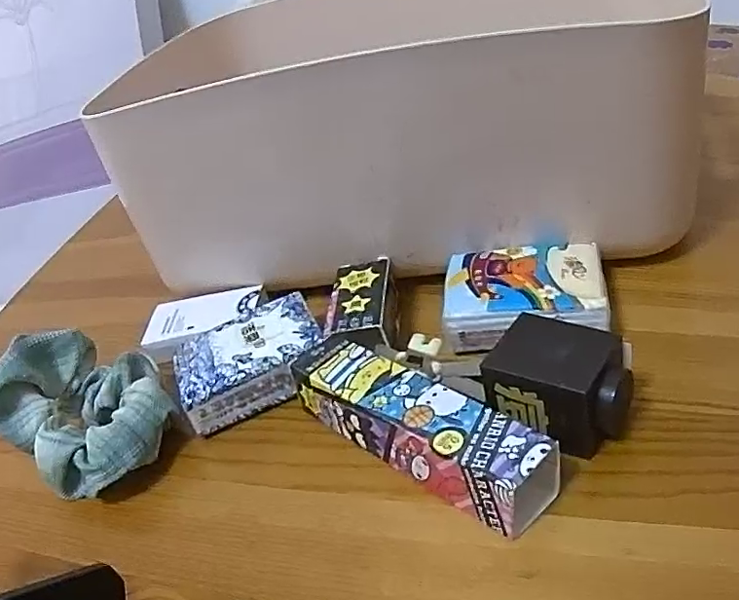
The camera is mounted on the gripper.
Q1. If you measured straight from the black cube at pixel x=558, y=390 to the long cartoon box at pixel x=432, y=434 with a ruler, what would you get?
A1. 0.043 meters

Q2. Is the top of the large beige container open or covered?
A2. The top of the container is open.

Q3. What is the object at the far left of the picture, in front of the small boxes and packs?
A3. A green fabric scrunchie

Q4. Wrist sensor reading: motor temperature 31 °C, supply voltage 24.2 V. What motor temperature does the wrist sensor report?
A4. 31 °C

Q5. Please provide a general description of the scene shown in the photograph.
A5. Several small items, including colourful printed boxes and packs, are grouped together on a wooden surface. A large pale container stands behind them.

